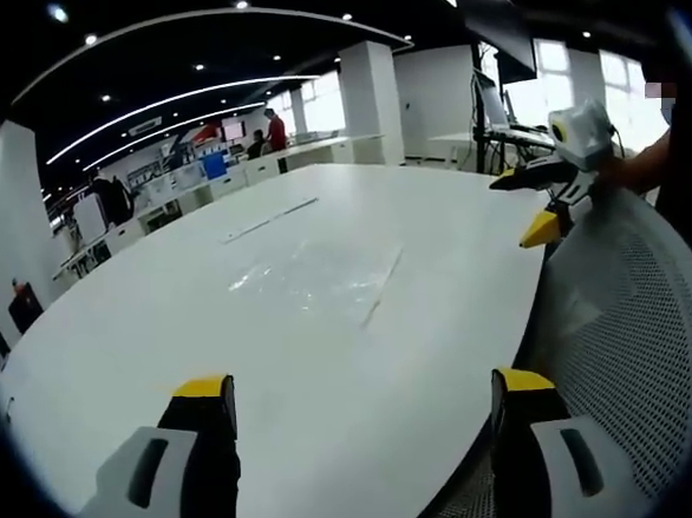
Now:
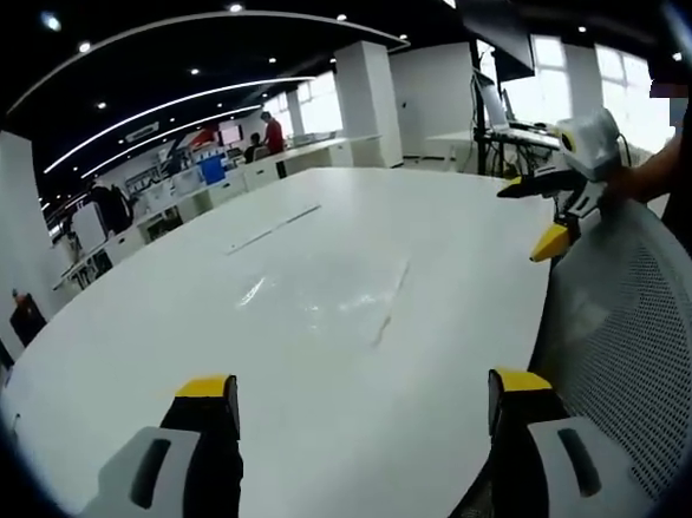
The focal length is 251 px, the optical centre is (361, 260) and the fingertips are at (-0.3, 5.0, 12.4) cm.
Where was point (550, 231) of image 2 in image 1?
[540, 218]
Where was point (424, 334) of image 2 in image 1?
[414, 318]
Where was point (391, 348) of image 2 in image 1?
[383, 333]
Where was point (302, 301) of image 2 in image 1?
[296, 287]
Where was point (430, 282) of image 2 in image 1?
[422, 270]
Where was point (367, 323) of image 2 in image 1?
[358, 306]
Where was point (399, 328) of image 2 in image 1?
[391, 313]
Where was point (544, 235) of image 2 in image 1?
[534, 222]
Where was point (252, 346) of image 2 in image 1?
[244, 330]
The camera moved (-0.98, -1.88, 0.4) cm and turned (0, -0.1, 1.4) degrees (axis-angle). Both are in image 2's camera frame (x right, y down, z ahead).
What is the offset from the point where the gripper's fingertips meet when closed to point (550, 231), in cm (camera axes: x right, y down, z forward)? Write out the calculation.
In image 1: (540, 218)
Lens distortion: too large to triangulate
Estimated depth: about 20.4 cm
Right of the camera: about 19.7 cm
Down from the camera: about -2.9 cm
Offset = (right, down, depth) - fingertips = (19.7, -2.9, 20.4) - (-0.3, 5.0, 12.4) = (20.0, -7.9, 8.0) cm
Between the fingers? no
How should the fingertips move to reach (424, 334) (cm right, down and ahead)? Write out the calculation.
In image 1: (414, 318)
Lens distortion: too large to triangulate
Estimated depth: about 26.4 cm
Right of the camera: about 7.0 cm
Down from the camera: about 8.3 cm
Offset = (right, down, depth) - fingertips = (7.0, 8.3, 26.4) - (-0.3, 5.0, 12.4) = (7.3, 3.3, 14.0) cm
Between the fingers? no
